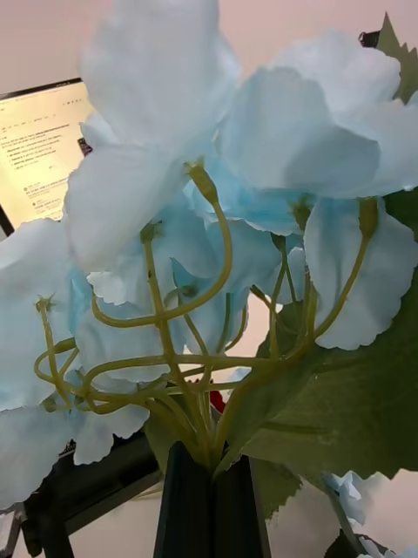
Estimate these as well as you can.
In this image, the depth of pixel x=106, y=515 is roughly 40 centimetres.
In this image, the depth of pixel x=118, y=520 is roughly 39 centimetres.
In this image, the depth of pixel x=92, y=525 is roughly 39 centimetres.
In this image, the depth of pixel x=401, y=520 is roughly 31 centimetres.
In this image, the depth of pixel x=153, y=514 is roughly 38 centimetres.
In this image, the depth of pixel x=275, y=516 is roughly 34 centimetres.
